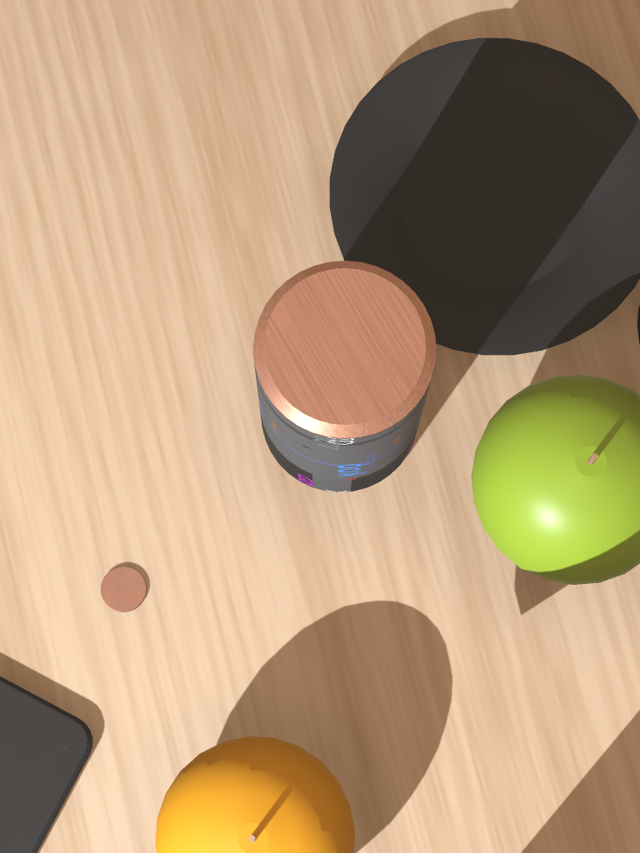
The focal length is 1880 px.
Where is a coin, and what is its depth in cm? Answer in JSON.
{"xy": [123, 589], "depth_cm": 77.7}
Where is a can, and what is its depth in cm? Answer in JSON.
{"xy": [342, 374], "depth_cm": 67.3}
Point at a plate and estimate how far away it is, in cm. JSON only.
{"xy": [494, 192], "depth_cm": 81.1}
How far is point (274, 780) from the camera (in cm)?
70.0
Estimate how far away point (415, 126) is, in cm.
81.3
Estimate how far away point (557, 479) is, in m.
0.713
